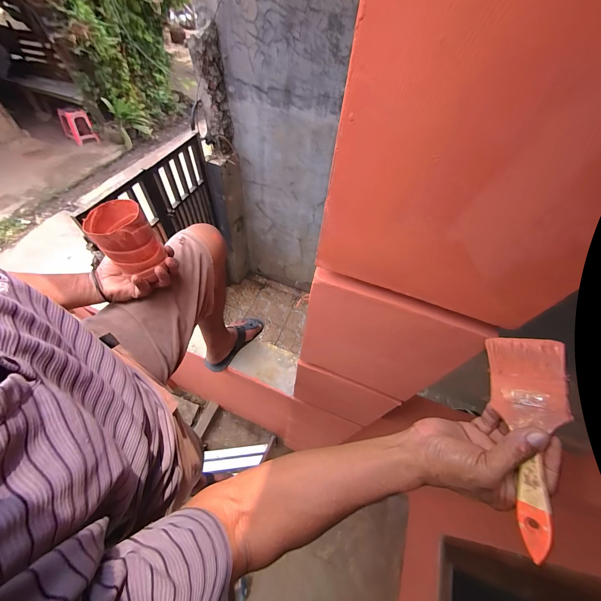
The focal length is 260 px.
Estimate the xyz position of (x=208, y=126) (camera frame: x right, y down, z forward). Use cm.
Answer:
(-61.5, -116.3, 173.7)

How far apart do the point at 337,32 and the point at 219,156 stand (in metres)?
0.985

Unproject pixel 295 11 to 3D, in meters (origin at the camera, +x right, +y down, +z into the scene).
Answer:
(-0.022, -1.394, 1.255)

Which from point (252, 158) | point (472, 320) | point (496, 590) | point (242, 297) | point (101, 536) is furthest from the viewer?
point (242, 297)

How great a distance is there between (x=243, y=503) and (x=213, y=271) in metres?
0.479

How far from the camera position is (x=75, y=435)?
8.50 inches

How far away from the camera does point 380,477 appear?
0.304 metres

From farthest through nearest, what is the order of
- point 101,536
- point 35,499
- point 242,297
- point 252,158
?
point 242,297, point 252,158, point 101,536, point 35,499

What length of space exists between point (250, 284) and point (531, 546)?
2.800 m

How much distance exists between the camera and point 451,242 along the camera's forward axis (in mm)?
259

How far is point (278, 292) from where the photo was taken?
2.866 m

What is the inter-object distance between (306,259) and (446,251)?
81.35 inches

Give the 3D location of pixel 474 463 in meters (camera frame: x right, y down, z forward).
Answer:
(0.180, 0.168, 0.268)

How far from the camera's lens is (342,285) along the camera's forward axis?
377mm

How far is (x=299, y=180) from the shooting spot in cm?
193.6

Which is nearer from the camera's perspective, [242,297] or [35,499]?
[35,499]

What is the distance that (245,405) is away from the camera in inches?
75.32

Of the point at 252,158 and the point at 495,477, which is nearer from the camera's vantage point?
the point at 495,477

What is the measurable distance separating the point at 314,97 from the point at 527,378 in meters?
1.751

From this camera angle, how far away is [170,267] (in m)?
0.504

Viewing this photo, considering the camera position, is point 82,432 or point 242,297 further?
point 242,297

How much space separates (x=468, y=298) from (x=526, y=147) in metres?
0.156

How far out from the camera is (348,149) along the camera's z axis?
0.762 feet
